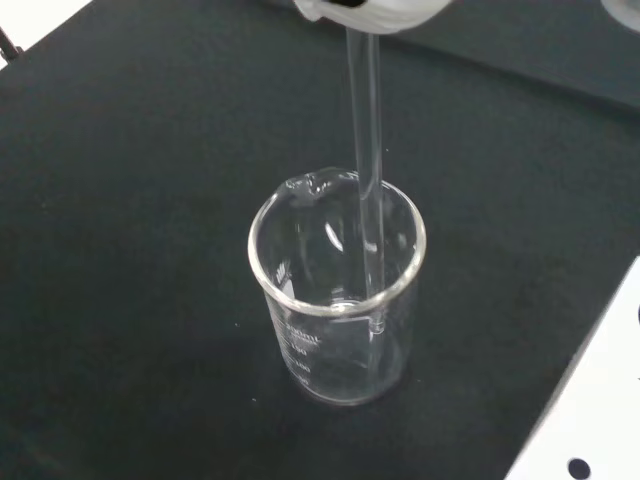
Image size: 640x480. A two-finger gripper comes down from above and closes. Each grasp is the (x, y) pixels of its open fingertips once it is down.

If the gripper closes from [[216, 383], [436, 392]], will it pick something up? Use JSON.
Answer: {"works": false, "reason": "slips"}

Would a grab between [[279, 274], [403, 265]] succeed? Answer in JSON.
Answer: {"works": false, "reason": "too_narrow"}

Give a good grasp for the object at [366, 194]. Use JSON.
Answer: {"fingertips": [[236, 280], [445, 261]]}

